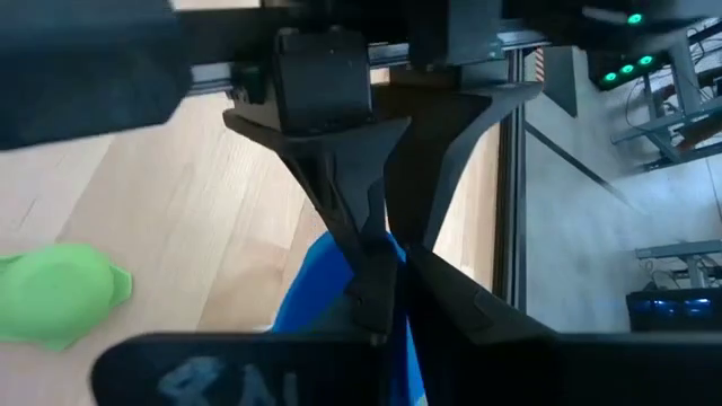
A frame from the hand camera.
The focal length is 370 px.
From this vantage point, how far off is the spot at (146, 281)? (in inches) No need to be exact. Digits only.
9
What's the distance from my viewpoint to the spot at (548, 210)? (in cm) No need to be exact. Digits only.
215
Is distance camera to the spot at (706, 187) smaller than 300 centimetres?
no
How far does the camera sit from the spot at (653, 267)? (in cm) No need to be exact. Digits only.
274
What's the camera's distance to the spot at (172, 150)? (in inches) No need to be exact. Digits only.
10
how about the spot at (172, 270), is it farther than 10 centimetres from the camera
yes
